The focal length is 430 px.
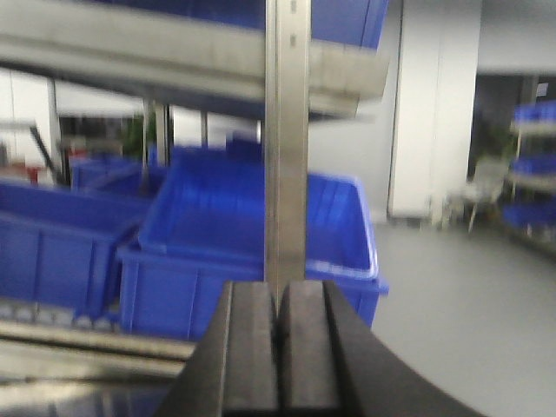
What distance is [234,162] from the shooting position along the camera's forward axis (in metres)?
1.066

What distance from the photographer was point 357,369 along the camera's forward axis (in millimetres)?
76

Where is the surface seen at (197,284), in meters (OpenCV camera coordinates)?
(-0.140, 0.158, 0.752)

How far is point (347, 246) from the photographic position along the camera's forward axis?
36.31 inches

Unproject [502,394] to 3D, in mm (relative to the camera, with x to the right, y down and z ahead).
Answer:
(1002, 895, 1929)

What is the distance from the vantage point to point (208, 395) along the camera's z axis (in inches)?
2.92

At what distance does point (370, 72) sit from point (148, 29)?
32.8cm

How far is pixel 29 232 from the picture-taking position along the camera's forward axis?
0.807 meters

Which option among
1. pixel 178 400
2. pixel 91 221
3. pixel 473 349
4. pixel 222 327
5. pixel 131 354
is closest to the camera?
pixel 178 400

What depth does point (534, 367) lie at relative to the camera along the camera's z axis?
2.139 meters

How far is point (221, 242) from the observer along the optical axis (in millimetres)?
886

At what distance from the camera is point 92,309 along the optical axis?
82.3 centimetres

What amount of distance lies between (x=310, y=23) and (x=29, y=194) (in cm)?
86.6

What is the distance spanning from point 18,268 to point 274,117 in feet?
1.897

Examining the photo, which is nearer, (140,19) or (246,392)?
(246,392)

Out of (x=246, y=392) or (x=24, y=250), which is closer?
(x=246, y=392)

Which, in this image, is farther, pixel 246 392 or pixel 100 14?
pixel 100 14

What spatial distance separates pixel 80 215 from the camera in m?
1.068

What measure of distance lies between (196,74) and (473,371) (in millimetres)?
2095

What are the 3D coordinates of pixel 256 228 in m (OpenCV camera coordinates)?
(-0.048, 0.077, 0.985)

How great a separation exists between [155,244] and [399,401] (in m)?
0.714

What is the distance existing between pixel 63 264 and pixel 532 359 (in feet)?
7.614

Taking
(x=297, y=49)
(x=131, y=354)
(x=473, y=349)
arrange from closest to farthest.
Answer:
(x=297, y=49) → (x=131, y=354) → (x=473, y=349)
